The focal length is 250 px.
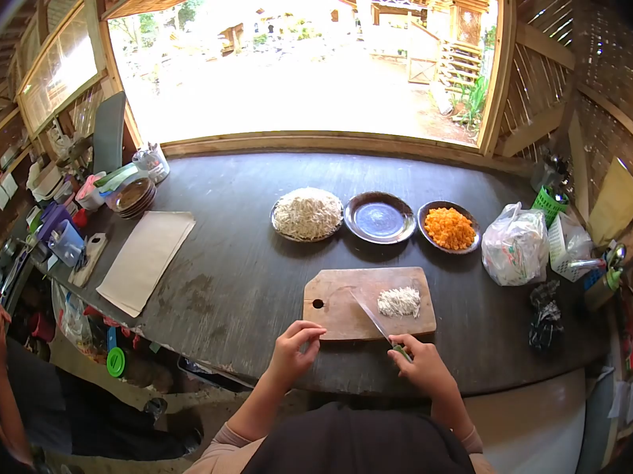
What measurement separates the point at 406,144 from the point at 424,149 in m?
0.070

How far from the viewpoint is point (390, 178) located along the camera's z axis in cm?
75.7

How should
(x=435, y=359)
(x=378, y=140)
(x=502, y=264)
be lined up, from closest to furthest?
1. (x=435, y=359)
2. (x=502, y=264)
3. (x=378, y=140)

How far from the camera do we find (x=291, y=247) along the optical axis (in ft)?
1.968

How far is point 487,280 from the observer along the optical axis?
0.502m

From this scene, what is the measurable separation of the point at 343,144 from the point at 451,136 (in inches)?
122.87

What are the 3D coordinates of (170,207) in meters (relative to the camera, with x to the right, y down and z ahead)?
(-0.515, -0.102, 0.750)

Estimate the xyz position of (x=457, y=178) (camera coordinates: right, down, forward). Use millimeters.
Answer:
(514, -214, 769)

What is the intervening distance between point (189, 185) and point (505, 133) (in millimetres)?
1339

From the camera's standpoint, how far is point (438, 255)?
56.0 cm

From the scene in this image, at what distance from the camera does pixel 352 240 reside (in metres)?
0.602

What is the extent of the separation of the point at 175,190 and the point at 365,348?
2.761ft

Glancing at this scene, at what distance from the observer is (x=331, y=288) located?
19.84 inches

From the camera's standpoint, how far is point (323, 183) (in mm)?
761

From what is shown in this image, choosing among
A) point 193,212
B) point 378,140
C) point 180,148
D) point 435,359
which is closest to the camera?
point 435,359

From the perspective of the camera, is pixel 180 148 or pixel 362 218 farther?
pixel 180 148

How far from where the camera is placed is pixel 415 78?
14.320 feet

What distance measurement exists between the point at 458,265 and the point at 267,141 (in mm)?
830

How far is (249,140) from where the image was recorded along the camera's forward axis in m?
0.947

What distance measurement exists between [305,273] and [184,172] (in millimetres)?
730

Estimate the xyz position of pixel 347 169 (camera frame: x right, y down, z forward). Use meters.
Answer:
(0.104, -0.229, 0.803)

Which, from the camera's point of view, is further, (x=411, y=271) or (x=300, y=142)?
(x=300, y=142)
